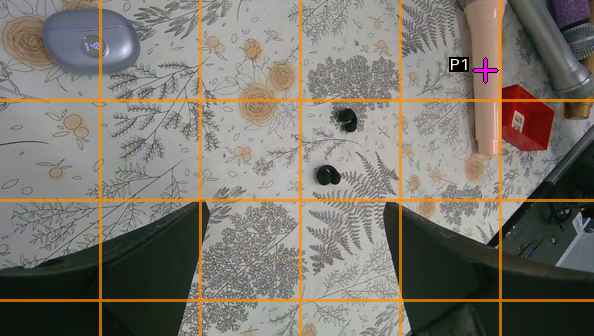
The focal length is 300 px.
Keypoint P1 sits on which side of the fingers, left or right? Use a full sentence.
For alignment with keypoint P1, the direction of travel is right.
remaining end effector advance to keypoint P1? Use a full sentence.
The fingertips would draw even with keypoint P1 after a forward move of 28.3 cm.
